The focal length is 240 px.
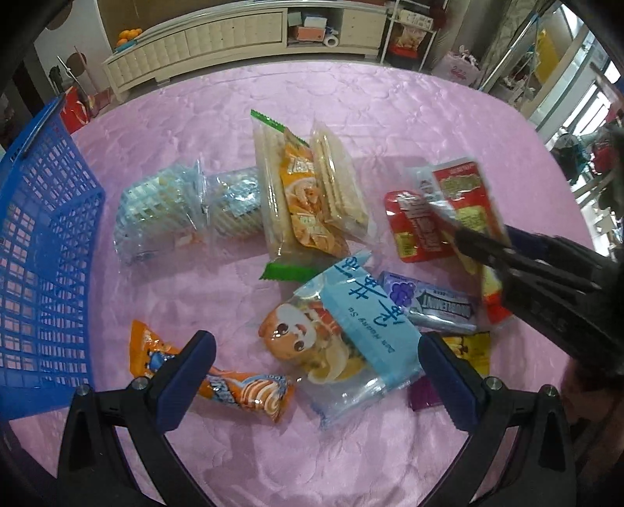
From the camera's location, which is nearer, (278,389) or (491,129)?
(278,389)

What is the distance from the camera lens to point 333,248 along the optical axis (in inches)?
6.17

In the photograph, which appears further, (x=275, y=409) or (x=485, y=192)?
(x=485, y=192)

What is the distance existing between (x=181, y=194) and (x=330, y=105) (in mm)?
211

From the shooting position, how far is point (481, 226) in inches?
6.07

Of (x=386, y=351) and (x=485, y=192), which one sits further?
(x=485, y=192)

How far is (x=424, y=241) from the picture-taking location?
7.63 inches

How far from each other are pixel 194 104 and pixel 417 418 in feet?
1.43

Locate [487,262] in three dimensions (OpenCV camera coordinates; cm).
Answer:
(11.8, 0.0, 13.4)

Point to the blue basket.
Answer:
[39, 254]

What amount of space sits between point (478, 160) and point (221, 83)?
0.39 metres

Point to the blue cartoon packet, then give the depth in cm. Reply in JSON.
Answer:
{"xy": [347, 332], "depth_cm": 13.6}

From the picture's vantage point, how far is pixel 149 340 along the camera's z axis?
0.13 metres

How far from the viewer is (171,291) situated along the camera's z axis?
0.17 meters

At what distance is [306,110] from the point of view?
0.25m

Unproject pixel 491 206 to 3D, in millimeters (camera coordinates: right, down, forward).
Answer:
(143, -45, 151)

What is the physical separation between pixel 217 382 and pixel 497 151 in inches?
17.45

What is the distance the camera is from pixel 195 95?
0.836 ft

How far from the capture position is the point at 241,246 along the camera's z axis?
18.4 cm
